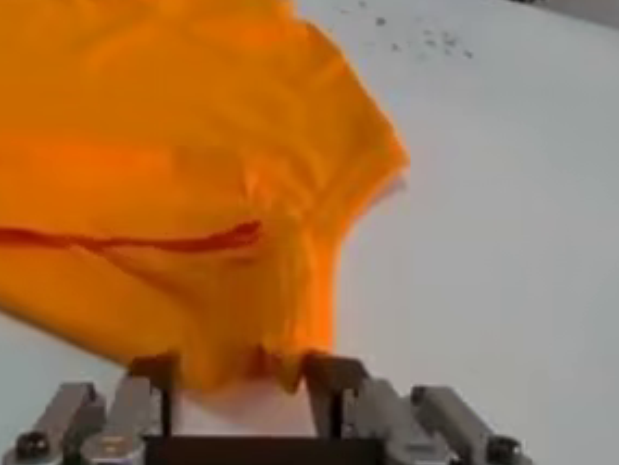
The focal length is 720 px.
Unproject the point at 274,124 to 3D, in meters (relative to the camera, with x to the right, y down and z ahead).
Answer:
(-0.020, -0.058, 0.390)

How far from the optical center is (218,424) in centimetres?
26.2

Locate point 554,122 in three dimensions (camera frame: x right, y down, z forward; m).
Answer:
(0.163, -0.075, 0.510)

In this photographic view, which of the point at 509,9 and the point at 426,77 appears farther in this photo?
the point at 509,9

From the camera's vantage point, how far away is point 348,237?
1.112ft

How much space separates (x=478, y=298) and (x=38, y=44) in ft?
0.89

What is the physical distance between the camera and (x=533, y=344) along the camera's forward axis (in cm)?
32.0

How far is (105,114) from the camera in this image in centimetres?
35.3

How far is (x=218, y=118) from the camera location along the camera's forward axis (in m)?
0.38

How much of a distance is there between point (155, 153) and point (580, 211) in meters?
0.24

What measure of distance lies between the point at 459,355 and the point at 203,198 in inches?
4.95

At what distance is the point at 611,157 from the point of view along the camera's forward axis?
491mm

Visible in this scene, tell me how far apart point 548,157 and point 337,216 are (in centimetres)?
18.5

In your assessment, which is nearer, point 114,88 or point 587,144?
point 114,88

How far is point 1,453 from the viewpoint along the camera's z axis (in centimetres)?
20.7

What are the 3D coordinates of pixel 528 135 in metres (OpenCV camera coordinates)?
(0.137, -0.062, 0.479)

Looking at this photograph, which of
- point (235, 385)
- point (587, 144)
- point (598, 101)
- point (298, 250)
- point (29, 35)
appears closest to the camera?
point (235, 385)

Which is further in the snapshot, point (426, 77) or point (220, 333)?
point (426, 77)

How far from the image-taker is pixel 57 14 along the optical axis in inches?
16.58

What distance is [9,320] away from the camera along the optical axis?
0.797 ft

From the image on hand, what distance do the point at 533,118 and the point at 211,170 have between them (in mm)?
260

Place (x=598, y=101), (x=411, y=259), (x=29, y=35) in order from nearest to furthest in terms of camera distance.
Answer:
1. (x=411, y=259)
2. (x=29, y=35)
3. (x=598, y=101)

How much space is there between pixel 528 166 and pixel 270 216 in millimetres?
196
